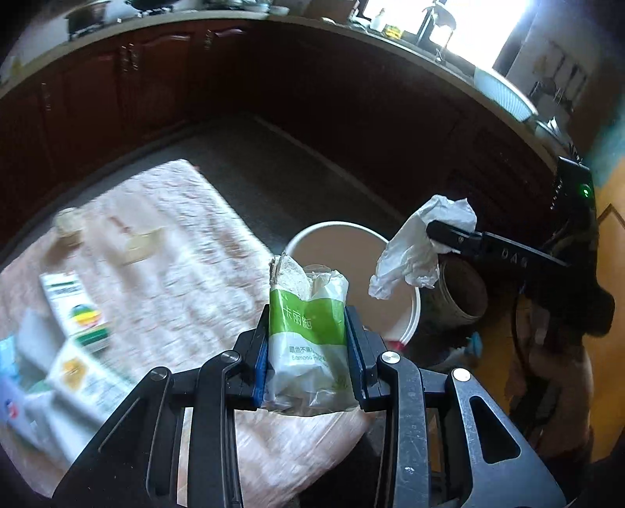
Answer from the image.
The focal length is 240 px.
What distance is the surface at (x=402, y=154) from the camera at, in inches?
39.2 inches
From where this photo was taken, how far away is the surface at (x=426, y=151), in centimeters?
90.5 centimeters
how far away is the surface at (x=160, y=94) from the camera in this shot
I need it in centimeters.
85.2 centimeters
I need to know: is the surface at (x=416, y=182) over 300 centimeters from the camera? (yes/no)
No
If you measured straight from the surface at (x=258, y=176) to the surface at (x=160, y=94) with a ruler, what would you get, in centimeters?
72.9 centimeters
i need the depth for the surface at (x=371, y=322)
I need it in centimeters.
56.0 centimeters
